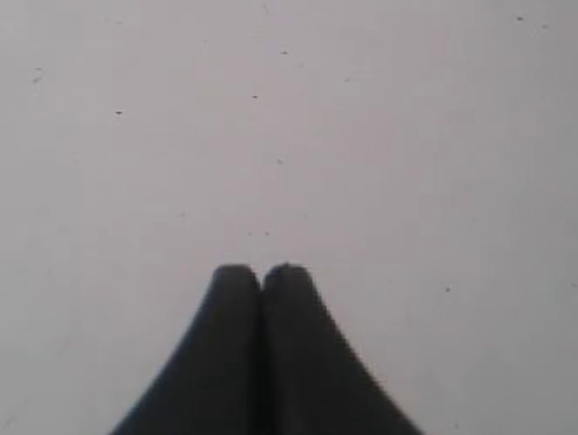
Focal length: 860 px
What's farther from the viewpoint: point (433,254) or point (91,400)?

Point (433,254), I'd say.

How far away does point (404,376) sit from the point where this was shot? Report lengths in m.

It's roughly 0.360 metres from the lens.

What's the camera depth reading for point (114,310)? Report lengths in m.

Looks like 0.364 metres.

